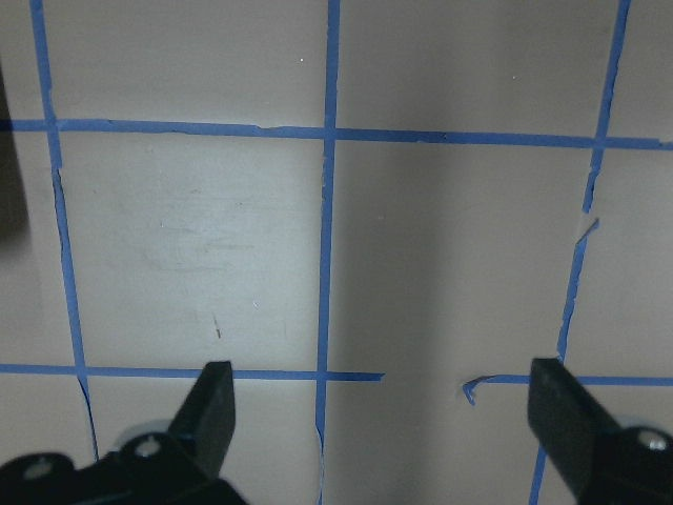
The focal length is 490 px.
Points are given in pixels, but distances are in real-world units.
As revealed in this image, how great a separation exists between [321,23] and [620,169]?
0.295 metres

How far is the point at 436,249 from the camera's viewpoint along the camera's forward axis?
463 mm

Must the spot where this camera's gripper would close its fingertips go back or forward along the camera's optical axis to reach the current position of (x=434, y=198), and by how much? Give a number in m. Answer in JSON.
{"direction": "forward", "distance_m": 0.290}

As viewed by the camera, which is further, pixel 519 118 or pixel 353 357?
pixel 353 357

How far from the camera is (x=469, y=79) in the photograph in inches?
16.52

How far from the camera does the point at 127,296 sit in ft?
1.545

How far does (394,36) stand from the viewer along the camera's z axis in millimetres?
409

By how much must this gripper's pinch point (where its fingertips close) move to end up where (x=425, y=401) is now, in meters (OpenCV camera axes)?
(0.072, 0.117, 0.351)

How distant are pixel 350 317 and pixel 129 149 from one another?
0.253 meters

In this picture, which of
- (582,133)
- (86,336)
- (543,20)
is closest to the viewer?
(543,20)

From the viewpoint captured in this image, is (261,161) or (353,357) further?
(353,357)

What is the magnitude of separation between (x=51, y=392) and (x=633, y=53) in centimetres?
63.3

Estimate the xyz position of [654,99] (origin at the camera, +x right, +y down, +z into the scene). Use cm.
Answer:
(26.9, -13.2, 42.7)

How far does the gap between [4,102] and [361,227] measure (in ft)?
1.069

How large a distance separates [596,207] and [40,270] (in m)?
0.522

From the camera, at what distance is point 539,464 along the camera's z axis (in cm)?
53.6

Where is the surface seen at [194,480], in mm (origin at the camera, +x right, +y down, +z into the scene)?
(-26, 39, 84)

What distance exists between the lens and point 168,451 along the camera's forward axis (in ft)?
0.321

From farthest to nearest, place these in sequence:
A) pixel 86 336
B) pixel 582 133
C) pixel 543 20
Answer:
1. pixel 86 336
2. pixel 582 133
3. pixel 543 20

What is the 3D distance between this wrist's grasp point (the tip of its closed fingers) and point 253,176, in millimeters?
314

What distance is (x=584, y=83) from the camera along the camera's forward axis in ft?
1.384

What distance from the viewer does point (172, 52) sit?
1.344 ft

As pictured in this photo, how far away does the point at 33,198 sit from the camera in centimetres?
44.2

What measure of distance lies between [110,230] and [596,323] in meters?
0.475

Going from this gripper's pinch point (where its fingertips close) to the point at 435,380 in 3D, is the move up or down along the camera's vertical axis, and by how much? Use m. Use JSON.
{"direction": "down", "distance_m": 0.094}

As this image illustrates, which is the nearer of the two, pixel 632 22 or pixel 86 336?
pixel 632 22

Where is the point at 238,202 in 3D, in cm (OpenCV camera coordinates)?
(-9.7, -4.4, 44.7)
